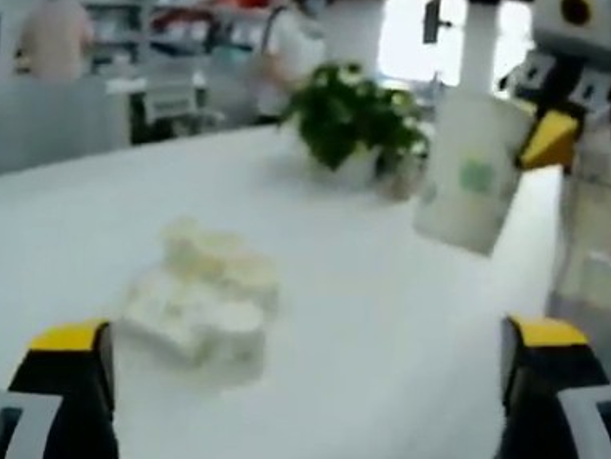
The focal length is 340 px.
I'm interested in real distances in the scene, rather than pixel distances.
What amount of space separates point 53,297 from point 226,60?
507.5 cm

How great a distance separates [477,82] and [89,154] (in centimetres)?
552.5

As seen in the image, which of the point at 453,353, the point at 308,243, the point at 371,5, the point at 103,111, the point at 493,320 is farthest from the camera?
the point at 371,5

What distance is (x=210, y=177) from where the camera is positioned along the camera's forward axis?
87.2 cm

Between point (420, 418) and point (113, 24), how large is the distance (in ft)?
17.888

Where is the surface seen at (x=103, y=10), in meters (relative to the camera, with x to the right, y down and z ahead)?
(-2.937, -3.021, 3.513)

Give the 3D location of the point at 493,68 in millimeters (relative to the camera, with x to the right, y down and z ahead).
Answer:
(3043, -2445, 4417)

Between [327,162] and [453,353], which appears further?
[327,162]

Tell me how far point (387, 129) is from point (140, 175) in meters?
0.651

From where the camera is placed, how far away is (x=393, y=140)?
79.6cm

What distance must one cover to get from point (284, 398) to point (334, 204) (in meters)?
0.525

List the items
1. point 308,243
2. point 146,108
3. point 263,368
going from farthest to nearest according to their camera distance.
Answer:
point 146,108
point 308,243
point 263,368

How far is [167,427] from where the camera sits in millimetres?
286

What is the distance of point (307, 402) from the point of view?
34.4 cm

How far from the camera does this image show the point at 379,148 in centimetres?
85.2

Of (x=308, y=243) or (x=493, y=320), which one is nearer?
(x=493, y=320)

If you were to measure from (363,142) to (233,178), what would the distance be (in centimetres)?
34.9

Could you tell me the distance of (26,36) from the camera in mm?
1368

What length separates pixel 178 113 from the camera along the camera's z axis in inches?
107.97

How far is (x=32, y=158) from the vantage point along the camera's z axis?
2.538 ft

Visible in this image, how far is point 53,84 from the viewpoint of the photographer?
2.523 feet

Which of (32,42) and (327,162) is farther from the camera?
(32,42)

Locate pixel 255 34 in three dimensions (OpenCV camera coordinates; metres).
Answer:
(-0.869, -3.373, 5.233)
